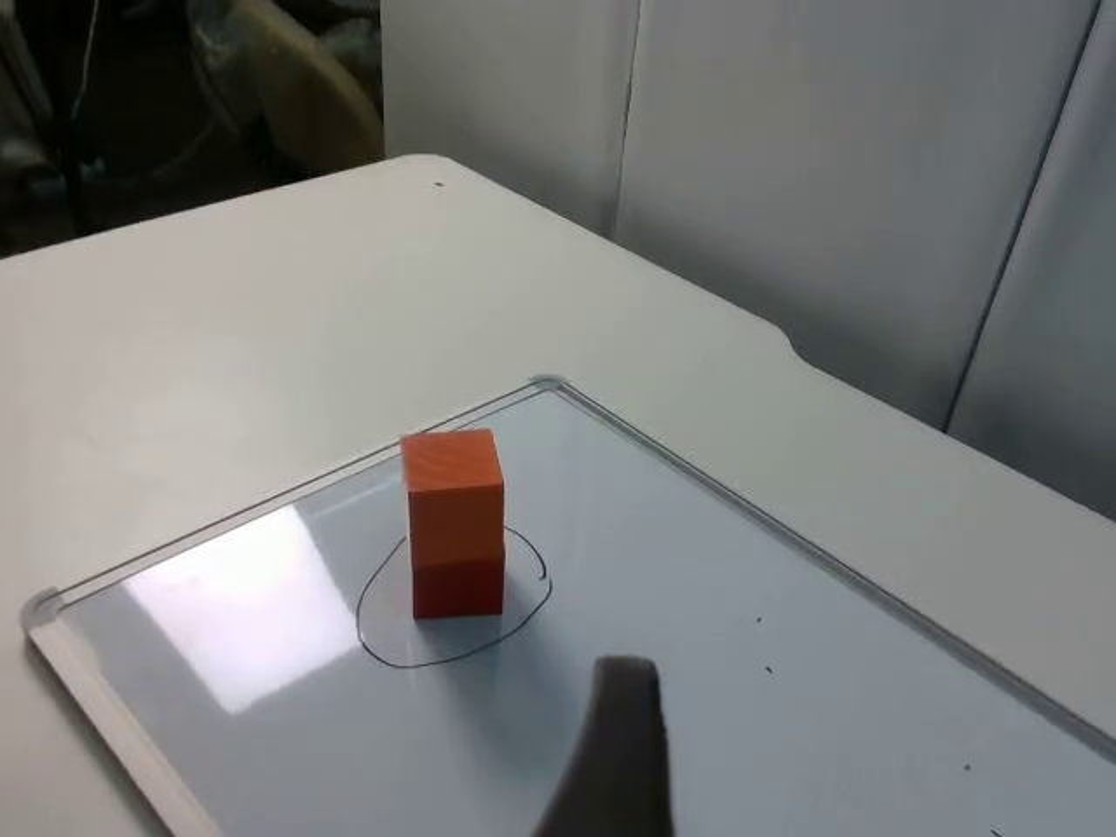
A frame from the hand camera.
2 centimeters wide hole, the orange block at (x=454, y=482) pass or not No
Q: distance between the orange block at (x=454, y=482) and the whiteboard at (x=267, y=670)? 14.3 centimeters
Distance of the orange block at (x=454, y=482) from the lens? 53.7 centimeters
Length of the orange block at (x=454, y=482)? 10.5 centimeters
